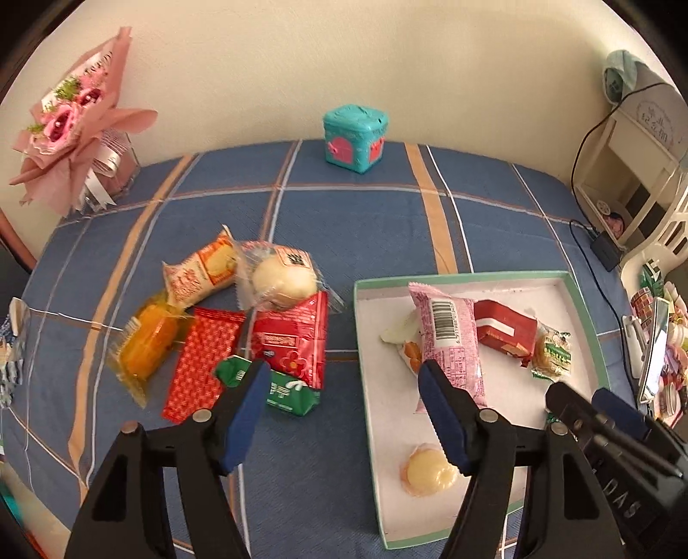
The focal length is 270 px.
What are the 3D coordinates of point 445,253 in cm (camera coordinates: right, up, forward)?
(11.9, 4.9, 28.9)

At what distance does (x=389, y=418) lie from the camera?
20.1 centimetres

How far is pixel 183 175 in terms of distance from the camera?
37.2 centimetres

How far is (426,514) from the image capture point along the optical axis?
156 mm

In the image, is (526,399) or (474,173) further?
(474,173)

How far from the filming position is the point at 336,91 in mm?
370

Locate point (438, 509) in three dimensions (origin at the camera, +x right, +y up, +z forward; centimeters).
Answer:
(8.1, -18.2, 15.8)

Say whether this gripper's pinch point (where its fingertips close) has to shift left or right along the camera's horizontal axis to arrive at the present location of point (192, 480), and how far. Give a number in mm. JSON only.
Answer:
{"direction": "left", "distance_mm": 37}

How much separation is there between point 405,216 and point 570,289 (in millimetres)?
245

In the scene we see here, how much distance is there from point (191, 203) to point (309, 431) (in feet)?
1.130

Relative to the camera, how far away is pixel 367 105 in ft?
1.286

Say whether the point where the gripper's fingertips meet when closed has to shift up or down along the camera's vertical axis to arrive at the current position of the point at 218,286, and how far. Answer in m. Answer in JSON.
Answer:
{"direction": "up", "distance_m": 0.044}

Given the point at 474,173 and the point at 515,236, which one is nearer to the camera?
the point at 515,236

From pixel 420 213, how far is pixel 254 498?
35.8 cm

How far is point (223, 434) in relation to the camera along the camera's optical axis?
65 millimetres

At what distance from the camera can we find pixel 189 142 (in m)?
0.418

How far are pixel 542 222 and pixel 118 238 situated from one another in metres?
0.693

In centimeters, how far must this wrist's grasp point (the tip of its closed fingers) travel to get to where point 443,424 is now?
6.3

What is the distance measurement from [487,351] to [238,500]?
26.9 centimetres

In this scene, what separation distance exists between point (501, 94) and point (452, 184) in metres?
0.264

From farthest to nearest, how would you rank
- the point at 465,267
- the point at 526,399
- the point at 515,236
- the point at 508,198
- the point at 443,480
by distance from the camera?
the point at 508,198 > the point at 515,236 > the point at 465,267 > the point at 526,399 > the point at 443,480

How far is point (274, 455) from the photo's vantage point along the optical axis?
0.184 meters

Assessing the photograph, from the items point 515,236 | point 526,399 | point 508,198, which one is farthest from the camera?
point 508,198

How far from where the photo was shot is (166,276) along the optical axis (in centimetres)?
23.7

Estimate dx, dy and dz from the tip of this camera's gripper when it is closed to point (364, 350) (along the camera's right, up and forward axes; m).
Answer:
(0.020, -0.014, 0.100)

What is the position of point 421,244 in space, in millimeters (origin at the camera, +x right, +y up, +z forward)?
(91, 58, 293)
